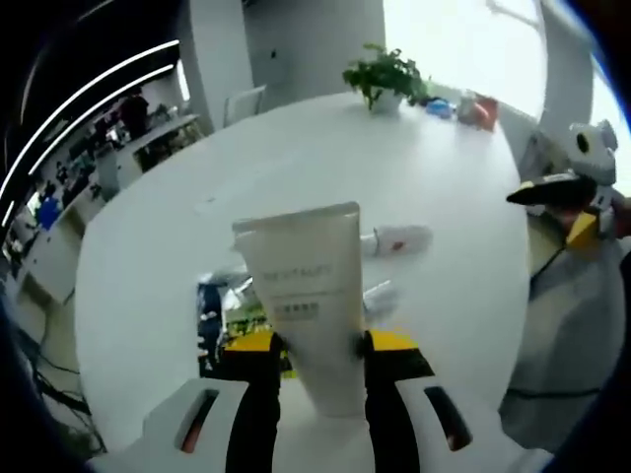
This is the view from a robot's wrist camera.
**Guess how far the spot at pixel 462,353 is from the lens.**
approx. 16.9cm

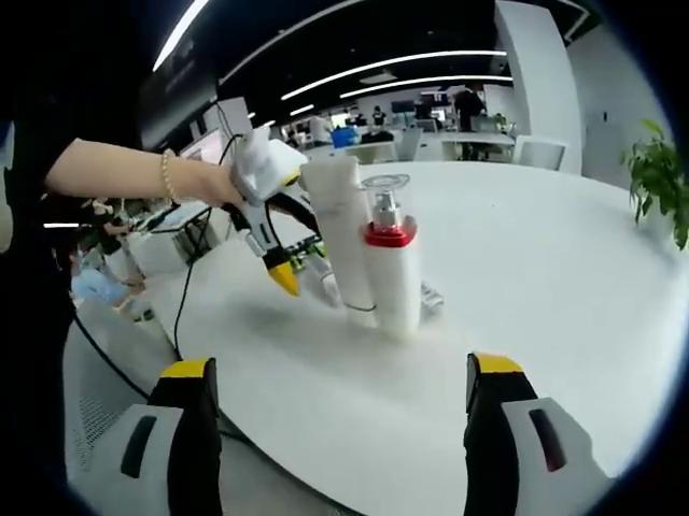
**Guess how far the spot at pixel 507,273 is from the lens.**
approx. 26.9cm

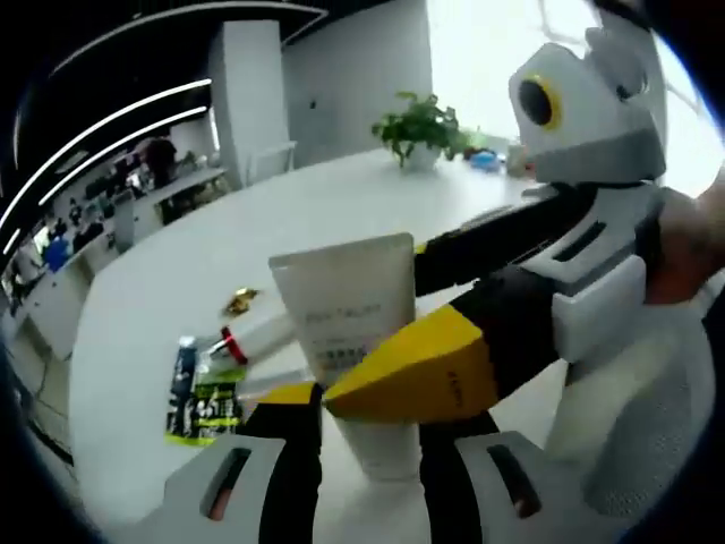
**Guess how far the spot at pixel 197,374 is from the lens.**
approx. 22.1cm

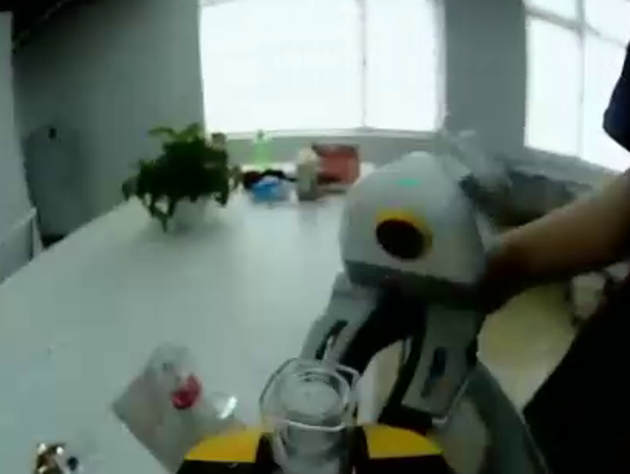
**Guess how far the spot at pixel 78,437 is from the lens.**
approx. 31.3cm

